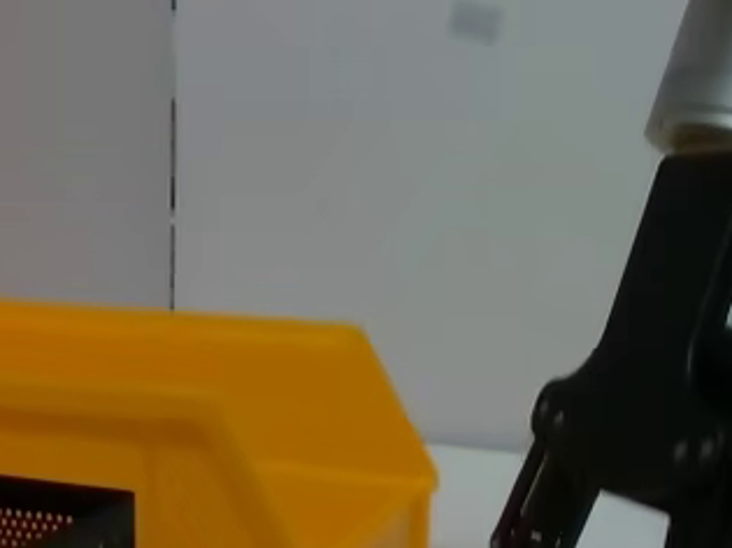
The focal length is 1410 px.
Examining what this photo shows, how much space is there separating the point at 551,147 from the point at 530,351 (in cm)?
12.7

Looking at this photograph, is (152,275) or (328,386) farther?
(152,275)

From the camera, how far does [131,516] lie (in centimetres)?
36.9

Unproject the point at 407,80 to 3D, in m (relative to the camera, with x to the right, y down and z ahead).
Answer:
(0.026, -0.122, 0.881)

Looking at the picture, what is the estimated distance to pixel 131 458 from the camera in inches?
18.17

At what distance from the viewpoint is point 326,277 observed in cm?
91.6

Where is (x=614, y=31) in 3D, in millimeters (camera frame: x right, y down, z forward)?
(148, -145, 832)

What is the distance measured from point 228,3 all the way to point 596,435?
58.5cm

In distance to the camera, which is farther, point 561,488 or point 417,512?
point 417,512

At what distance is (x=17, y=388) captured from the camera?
0.470 meters

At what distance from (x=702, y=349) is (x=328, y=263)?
54.2 centimetres

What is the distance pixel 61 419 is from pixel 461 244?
0.448 meters

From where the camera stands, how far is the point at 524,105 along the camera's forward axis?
857mm

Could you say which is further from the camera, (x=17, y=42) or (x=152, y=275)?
(x=152, y=275)

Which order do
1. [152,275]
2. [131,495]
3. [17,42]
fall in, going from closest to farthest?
[131,495], [17,42], [152,275]

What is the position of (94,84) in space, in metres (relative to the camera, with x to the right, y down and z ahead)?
(-0.161, -0.113, 0.847)

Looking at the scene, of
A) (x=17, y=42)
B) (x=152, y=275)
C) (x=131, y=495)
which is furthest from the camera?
(x=152, y=275)

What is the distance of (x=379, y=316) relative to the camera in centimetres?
90.6

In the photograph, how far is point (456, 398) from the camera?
894 mm

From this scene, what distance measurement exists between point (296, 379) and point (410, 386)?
32.8 centimetres

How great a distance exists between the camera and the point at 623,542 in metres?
0.699

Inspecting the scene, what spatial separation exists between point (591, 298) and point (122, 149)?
30.2 cm

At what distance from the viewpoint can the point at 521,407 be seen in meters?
0.879
